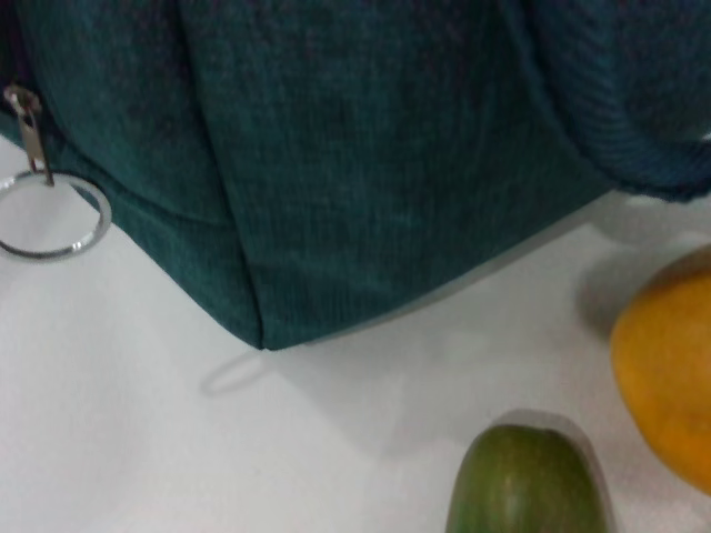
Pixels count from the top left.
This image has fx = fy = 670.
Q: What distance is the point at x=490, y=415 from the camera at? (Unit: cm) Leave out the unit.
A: 20.3
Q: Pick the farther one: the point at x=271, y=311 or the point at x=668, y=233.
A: point at x=668, y=233
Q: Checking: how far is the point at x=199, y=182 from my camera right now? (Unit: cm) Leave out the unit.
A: 12.2
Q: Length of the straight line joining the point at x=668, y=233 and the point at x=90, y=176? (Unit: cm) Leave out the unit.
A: 17.1
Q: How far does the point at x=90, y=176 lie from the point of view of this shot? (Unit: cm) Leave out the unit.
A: 15.4
